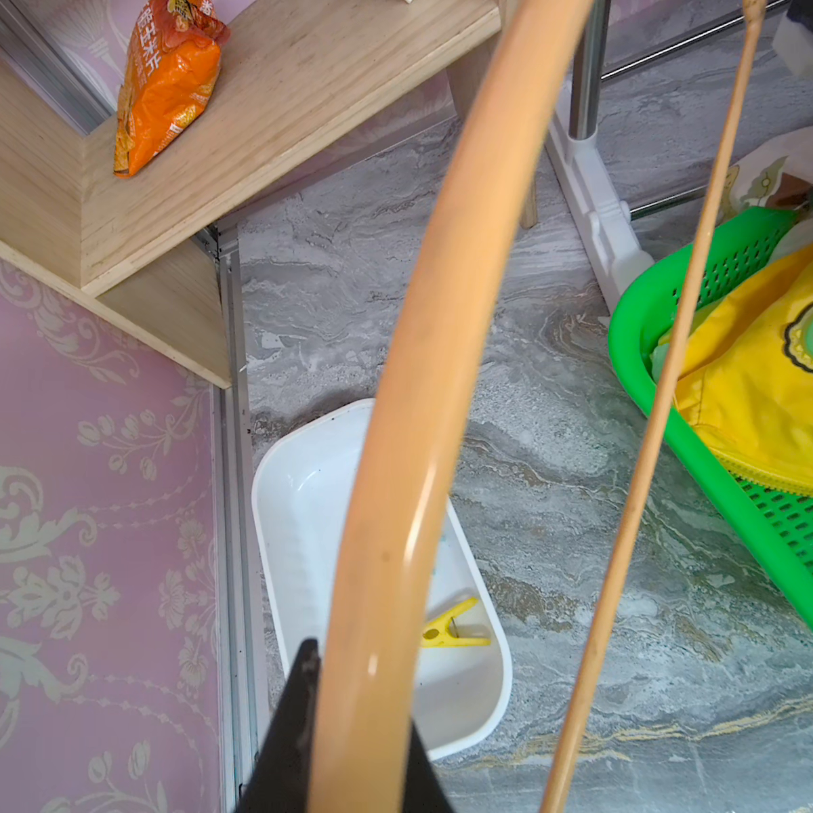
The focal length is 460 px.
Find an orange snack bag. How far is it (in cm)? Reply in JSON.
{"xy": [177, 38], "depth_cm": 34.2}
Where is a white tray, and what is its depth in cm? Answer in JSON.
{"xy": [303, 481], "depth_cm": 46.0}
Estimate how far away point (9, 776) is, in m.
0.287
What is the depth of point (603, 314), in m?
0.415
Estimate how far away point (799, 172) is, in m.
0.293
